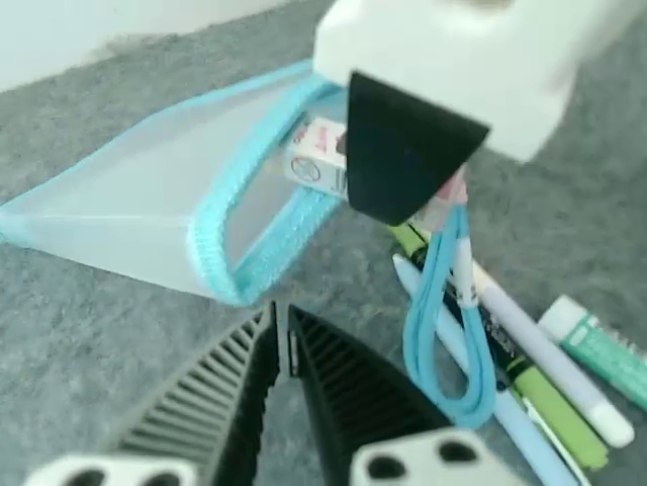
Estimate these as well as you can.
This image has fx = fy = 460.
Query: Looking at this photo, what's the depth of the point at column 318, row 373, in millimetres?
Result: 98 millimetres
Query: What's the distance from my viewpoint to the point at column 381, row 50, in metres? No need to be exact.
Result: 0.07 metres
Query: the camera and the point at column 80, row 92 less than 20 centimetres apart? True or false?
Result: False
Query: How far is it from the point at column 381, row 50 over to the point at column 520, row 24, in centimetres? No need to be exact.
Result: 2 centimetres
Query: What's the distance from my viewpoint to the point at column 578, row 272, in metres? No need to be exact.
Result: 0.23 metres
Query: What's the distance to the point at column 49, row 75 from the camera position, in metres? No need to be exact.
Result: 0.38 metres
